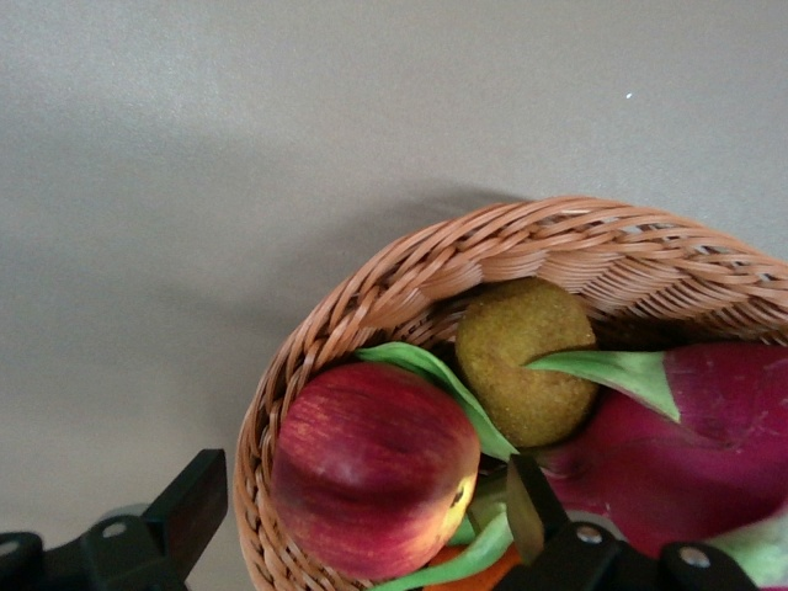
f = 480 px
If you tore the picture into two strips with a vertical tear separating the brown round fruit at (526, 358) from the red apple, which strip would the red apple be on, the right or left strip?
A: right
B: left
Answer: B
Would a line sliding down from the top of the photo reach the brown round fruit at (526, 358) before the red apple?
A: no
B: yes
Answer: B
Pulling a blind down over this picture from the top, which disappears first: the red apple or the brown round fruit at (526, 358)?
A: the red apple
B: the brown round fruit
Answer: B
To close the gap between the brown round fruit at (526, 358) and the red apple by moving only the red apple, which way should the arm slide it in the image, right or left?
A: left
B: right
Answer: B
